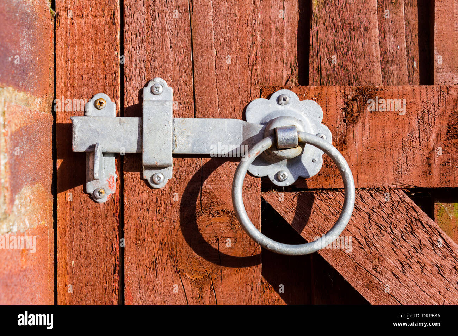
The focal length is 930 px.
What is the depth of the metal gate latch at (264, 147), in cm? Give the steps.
Opposite edges: (72, 117), (355, 199)
Real span ≈ 20.2 cm
Span in pixels = √((355 - 72)² + (199 - 117)²) = 295 px
Distance = focal length · real span / span in pixels = 930 · 20.2 / 295 = 63.7 cm
